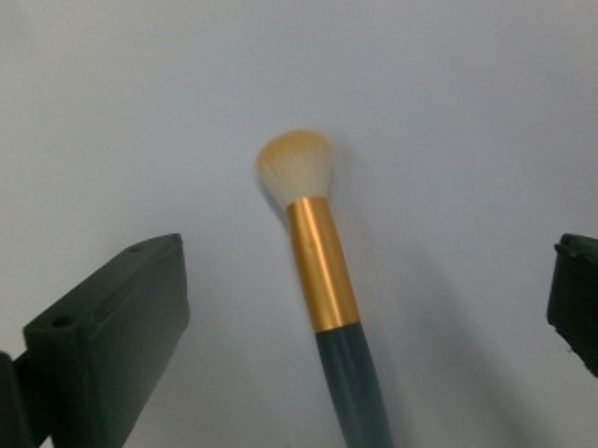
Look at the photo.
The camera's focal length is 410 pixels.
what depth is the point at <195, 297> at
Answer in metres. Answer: 0.165m
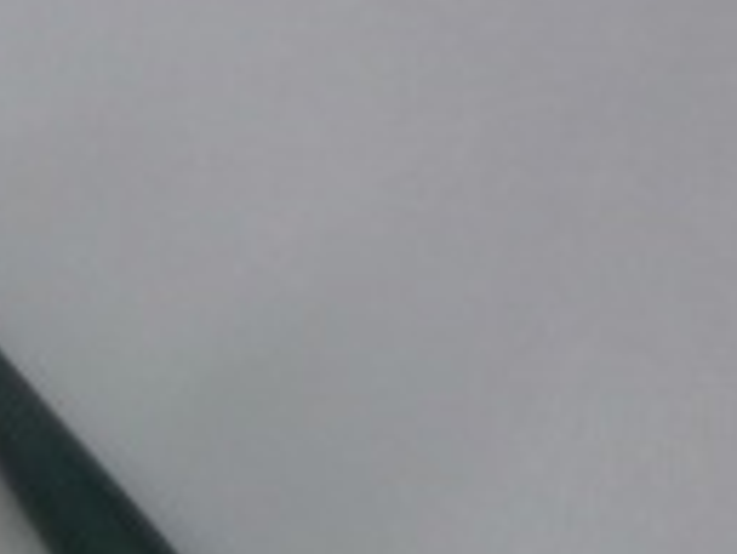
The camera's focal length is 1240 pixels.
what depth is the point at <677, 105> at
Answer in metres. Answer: 0.311m
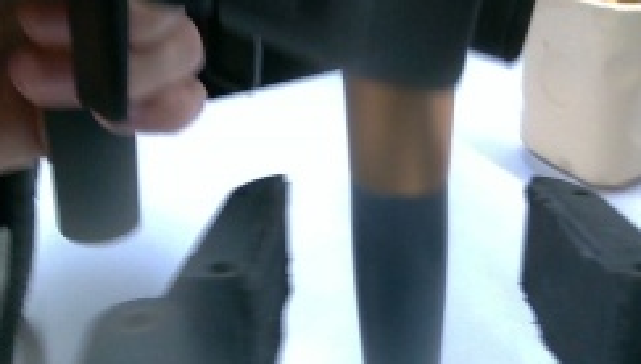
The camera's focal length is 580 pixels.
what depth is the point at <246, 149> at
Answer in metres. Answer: 0.427m
